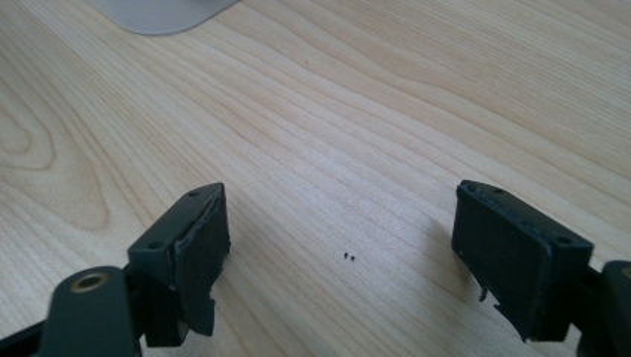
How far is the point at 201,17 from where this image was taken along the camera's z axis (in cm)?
16.3

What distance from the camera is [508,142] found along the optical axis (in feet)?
0.405

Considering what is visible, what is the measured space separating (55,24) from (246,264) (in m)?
0.162

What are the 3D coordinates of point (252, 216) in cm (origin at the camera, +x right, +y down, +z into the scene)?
(-2.1, 1.3, 10.8)

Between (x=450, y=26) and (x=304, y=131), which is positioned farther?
(x=450, y=26)

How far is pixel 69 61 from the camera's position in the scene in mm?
147

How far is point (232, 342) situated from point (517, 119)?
0.131 meters

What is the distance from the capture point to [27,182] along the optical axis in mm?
115

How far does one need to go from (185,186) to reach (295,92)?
5.9 centimetres

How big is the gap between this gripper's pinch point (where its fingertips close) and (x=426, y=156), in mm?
37

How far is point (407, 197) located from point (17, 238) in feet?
0.425

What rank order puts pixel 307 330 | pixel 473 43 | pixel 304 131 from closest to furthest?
pixel 307 330 < pixel 304 131 < pixel 473 43

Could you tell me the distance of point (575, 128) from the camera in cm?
12.7

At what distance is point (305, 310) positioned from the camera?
9.3cm

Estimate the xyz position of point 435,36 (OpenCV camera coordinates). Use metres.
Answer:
(0.058, -0.068, 0.155)

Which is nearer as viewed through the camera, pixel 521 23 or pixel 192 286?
pixel 192 286

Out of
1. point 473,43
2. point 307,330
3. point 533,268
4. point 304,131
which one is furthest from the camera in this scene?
point 473,43

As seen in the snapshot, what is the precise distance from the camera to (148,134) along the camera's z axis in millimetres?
126

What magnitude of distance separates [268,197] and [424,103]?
0.075 m

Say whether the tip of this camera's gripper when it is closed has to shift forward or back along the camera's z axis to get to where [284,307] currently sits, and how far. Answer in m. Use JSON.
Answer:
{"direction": "back", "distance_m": 0.019}

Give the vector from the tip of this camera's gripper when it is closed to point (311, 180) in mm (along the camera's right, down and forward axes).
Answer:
(-10, -6, 3)

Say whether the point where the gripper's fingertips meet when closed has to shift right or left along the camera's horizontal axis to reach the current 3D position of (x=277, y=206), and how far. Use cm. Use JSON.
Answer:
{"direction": "left", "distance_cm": 2.1}

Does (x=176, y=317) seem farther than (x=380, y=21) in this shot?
No

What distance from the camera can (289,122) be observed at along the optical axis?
12.8 centimetres

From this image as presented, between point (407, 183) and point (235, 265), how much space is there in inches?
2.51

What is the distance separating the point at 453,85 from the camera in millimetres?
139

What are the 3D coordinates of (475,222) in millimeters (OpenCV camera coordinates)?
(39, 11, 78)
